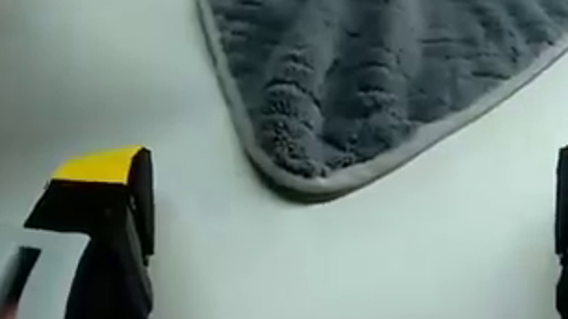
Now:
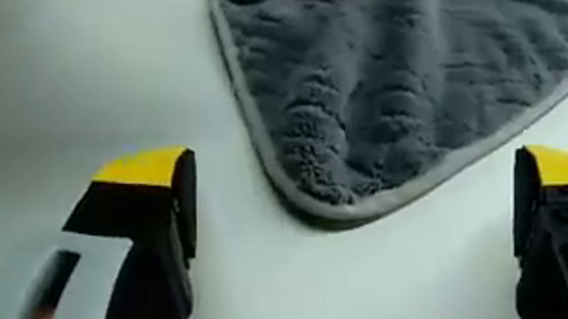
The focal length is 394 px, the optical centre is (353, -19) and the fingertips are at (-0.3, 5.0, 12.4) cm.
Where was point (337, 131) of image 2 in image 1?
[311, 108]
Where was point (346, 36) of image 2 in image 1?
[322, 15]
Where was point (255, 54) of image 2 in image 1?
[236, 37]
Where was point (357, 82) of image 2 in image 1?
[333, 60]
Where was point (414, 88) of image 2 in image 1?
[389, 63]
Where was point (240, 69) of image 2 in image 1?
[222, 52]
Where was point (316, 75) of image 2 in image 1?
[292, 54]
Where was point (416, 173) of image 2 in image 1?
[389, 146]
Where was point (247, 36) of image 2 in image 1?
[230, 20]
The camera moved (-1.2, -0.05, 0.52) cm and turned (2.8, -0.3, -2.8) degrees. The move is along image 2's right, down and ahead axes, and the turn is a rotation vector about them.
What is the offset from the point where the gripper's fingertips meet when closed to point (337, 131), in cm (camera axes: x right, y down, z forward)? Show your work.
In image 1: (311, 108)
Lens distortion: small
Without the rotation = (311, 108) rotated by (-2.8, 0.3, 2.8) degrees = (306, 127)
Parallax in x = 306 - 337 = -31 px
Pixels from centre = 306 - 353 = -47 px
Depth = (focal length · move right - pixels from centre · move ahead) / parallax = (394 · (-1.2) - (-47) · 0.52) / (-31) = (-472.8 - (-24.44)) / (-31) = -448.36 / (-31) = 14.5 cm
Right of the camera ≈ -0.6 cm
Down from the camera ≈ 5.8 cm
Offset = (right, down, depth) - fingertips = (-0.6, 5.8, 14.5) - (-0.3, 5.0, 12.4) = (-0.3, 0.8, 2.1) cm
Between the fingers? no
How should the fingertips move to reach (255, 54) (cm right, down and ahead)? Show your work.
In image 1: (236, 37)
Lens distortion: small
Without the rotation = (236, 37) rotated by (-2.8, 0.3, 2.8) degrees = (234, 51)
Parallax in x = 234 - 255 = -21 px
Pixels from centre = 234 - 353 = -119 px
Depth = (focal length · move right - pixels from centre · move ahead) / parallax = (394 · (-1.2) - (-119) · 0.52) / (-21) = (-472.8 - (-61.88)) / (-21) = -410.92 / (-21) = 19.6 cm
Right of the camera ≈ -5.1 cm
Down from the camera ≈ 3.8 cm
Offset = (right, down, depth) - fingertips = (-5.1, 3.8, 19.6) - (-0.3, 5.0, 12.4) = (-4.8, -1.2, 7.2) cm
Between the fingers? no
